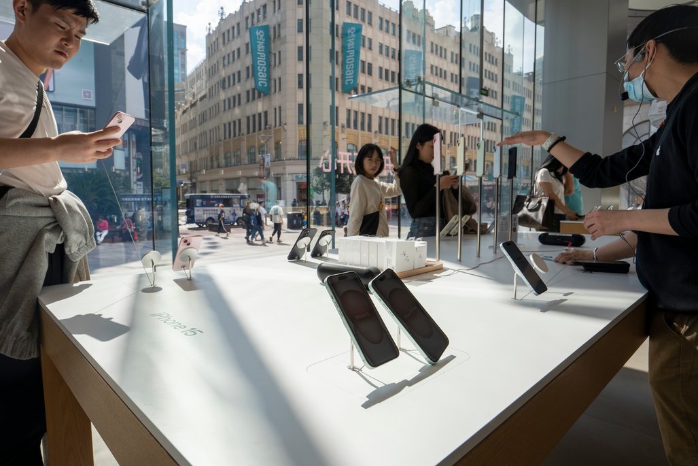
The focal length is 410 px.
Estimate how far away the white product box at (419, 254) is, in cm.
146.5
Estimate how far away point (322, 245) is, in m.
1.781
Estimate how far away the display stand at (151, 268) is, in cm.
129.9
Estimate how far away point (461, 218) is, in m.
1.744
